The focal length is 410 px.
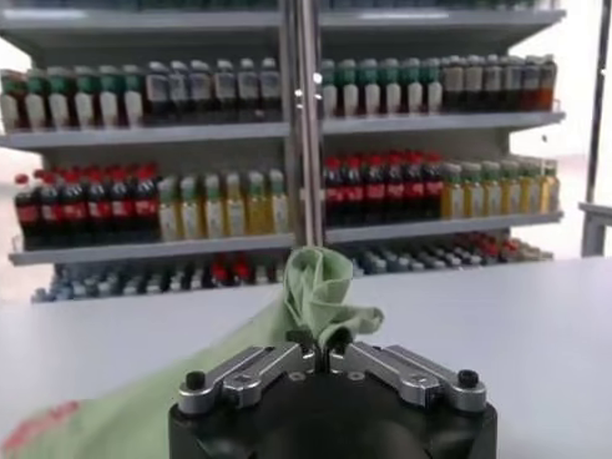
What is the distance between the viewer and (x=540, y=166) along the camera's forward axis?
4.867 feet

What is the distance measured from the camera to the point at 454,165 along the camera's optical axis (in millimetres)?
1464

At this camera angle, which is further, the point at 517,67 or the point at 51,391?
the point at 517,67

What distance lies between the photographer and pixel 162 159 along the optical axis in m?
1.549

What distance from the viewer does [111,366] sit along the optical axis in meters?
0.419

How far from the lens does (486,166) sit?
1461 millimetres

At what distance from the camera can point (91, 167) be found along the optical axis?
139.9cm

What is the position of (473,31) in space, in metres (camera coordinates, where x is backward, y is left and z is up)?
(-1.491, -0.596, 0.704)

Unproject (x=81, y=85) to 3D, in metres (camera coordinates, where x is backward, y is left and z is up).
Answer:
(-1.218, 0.678, 0.433)

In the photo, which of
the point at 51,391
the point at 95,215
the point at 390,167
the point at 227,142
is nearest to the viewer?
the point at 51,391

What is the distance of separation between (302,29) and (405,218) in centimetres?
69.6

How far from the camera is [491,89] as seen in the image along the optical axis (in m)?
1.429

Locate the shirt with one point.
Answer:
(324, 292)

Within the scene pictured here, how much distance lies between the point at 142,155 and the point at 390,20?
0.994 metres

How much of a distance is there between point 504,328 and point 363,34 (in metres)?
1.255

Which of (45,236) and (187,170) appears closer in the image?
(45,236)

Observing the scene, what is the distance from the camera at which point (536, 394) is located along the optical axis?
0.343 meters

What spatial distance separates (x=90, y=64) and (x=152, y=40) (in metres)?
0.304
